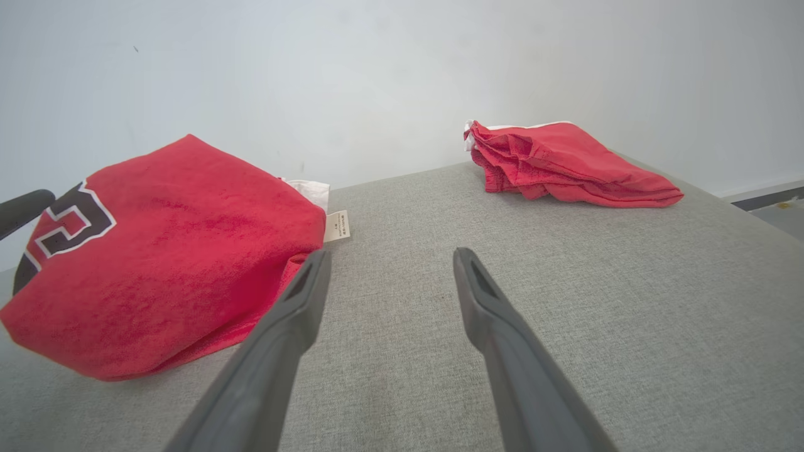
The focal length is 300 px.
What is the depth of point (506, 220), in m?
0.28
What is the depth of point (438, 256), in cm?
25.5
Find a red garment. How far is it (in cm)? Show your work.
Location: (171, 264)
Edges: (107, 380), (221, 151)
Size in the image = √((221 − 107)² + (380 − 151)²) = 256 px
Physical size ≈ 16.9 cm
Distance from the camera = focal length × physical size / size in the image = 300 × 16.9 / 256 = 19.8 cm
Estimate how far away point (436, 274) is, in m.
0.24
